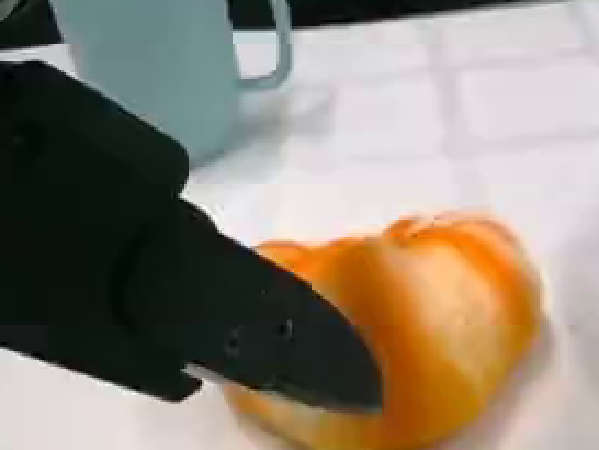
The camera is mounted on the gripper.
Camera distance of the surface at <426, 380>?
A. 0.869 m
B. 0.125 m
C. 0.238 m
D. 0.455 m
C.
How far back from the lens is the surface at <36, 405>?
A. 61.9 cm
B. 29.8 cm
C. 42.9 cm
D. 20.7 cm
B.
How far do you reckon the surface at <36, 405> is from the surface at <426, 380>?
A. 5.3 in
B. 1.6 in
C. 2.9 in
A.
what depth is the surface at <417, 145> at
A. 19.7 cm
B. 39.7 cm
B.
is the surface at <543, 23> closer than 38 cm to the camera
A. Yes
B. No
B.
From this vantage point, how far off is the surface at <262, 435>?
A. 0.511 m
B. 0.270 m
B.
